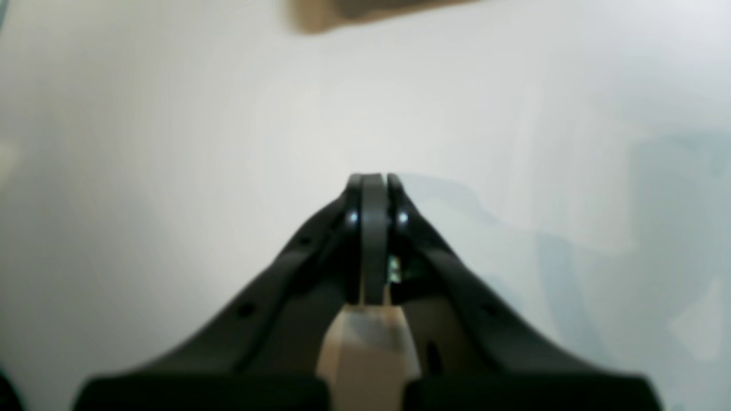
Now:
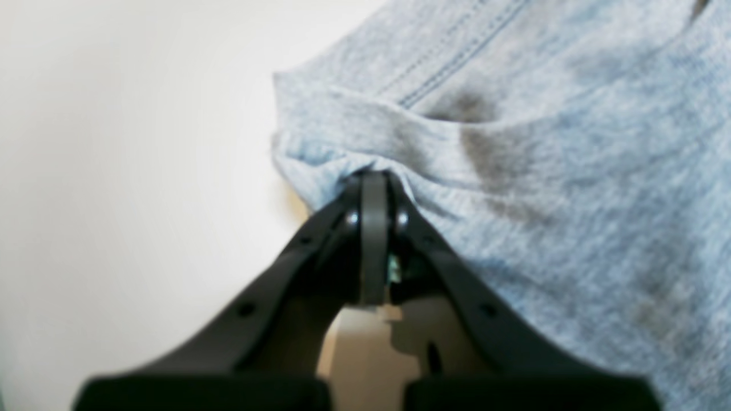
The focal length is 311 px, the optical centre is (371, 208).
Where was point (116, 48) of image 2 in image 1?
out of view
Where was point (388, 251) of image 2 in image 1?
on the gripper
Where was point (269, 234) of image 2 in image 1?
out of view
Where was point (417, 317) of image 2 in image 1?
on the gripper
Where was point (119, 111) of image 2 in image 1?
out of view
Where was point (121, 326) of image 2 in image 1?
out of view
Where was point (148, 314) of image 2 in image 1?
out of view
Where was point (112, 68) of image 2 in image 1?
out of view
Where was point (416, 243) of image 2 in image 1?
on the gripper
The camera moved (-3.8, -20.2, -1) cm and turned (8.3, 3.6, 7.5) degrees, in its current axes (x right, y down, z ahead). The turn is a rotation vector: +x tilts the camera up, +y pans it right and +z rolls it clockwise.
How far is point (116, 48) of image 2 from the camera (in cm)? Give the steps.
In image 1: out of view, so can't triangulate
Depth: about 16.5 cm
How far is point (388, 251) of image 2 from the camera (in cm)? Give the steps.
In image 1: it moves with the camera, so can't triangulate
Depth: about 10.1 cm
